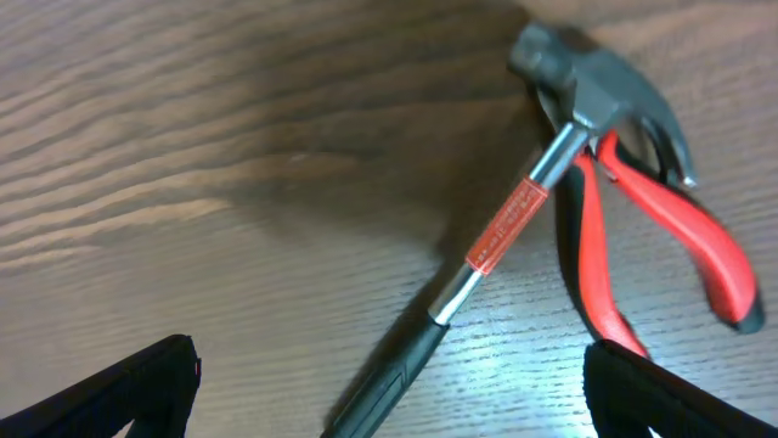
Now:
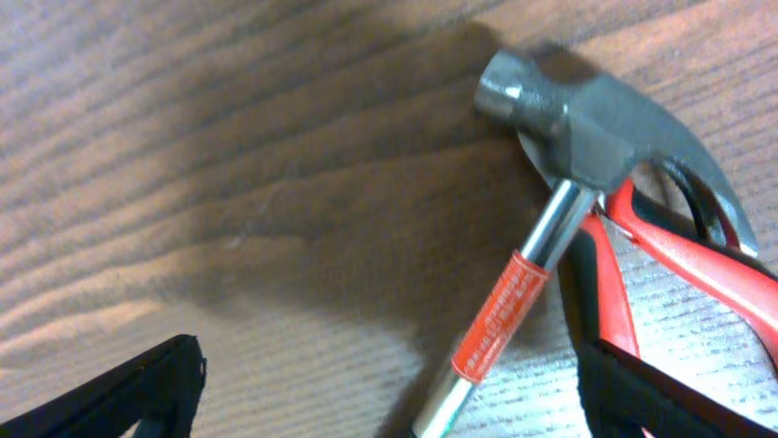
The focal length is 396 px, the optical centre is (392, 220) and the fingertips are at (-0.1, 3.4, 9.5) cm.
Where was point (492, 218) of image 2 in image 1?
[509, 155]
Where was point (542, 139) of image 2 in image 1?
[556, 93]
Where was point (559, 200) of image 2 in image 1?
[562, 138]
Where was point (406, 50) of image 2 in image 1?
[458, 18]
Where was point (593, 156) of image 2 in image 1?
[591, 106]
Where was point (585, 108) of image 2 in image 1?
[588, 70]
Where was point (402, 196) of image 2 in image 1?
[442, 131]
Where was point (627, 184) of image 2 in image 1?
[613, 134]
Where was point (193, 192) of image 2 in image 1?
[272, 114]
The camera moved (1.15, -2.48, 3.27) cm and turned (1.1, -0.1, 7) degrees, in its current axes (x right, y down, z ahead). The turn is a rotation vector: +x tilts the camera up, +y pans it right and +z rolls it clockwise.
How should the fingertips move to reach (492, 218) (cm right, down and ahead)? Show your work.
In image 1: (509, 155)
Lens distortion: small
Corrected for the turn = (509, 155) rotated by (-1.1, 0.1, -7) degrees = (501, 149)
Parallax in y = 149 − 218 = -69 px
Pixels from centre = 149 − 220 = -71 px
Depth = (focal length × move down − pixels from centre × move ahead) ÷ parallax = (396 × (-2.48) − (-71) × 3.27) ÷ (-69) = (-982.08 − (-232.17)) ÷ (-69) = -749.91 ÷ (-69) = 10.9 cm
Right of the camera = (x − centre x) × depth ÷ focal length = (492 − 392) × 10.9 ÷ 396 = 2.8 cm
Down from the camera = (y − centre y) × depth ÷ focal length = (218 − 220) × 10.9 ÷ 396 = -0.1 cm
Offset = (right, down, depth) − fingertips = (2.8, -0.1, 10.9) − (-0.1, 3.4, 9.5) = (2.9, -3.5, 1.4) cm
Between the fingers? no
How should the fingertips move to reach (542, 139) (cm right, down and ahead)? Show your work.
In image 1: (556, 93)
Lens distortion: small
Corrected for the turn = (556, 93) rotated by (-1.1, 0.1, -7) degrees = (540, 82)
Parallax in y = 82 − 139 = -57 px
Pixels from centre = 82 − 220 = -138 px
Depth = (focal length × move down − pixels from centre × move ahead) ÷ parallax = (396 × (-2.48) − (-138) × 3.27) ÷ (-57) = (-982.08 − (-451.26)) ÷ (-57) = -530.82 ÷ (-57) = 9.3 cm
Right of the camera = (x − centre x) × depth ÷ focal length = (542 − 392) × 9.3 ÷ 396 = 3.5 cm
Down from the camera = (y − centre y) × depth ÷ focal length = (139 − 220) × 9.3 ÷ 396 = -1.9 cm
Offset = (right, down, depth) − fingertips = (3.5, -1.9, 9.3) − (-0.1, 3.4, 9.5) = (3.6, -5.3, -0.2) cm
Between the fingers? no
